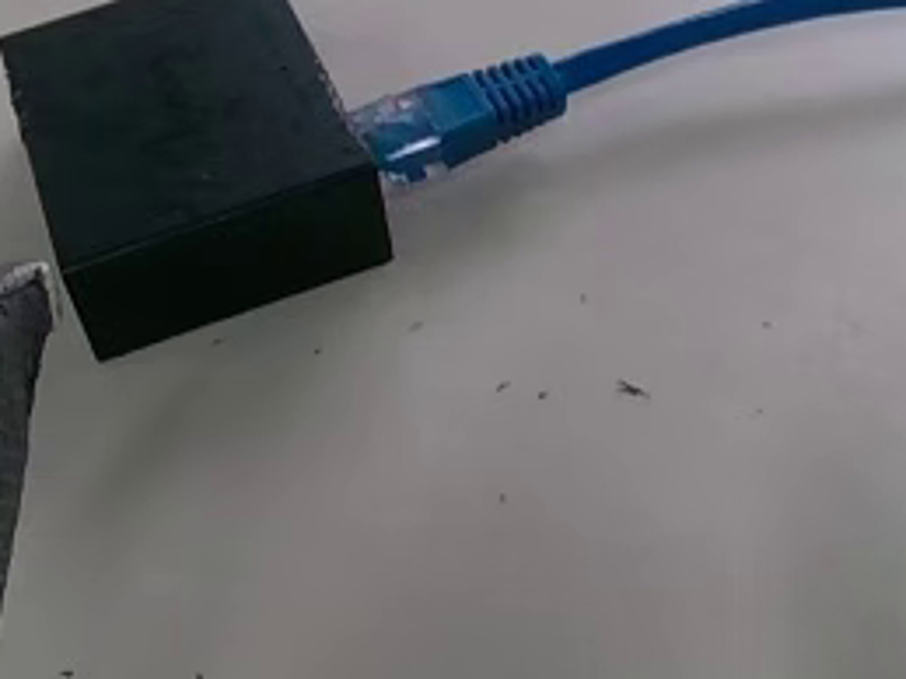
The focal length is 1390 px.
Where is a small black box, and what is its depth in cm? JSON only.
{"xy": [204, 169], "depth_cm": 17.9}
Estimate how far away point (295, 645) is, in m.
0.145
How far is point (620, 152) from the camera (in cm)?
18.9
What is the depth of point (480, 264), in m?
0.182
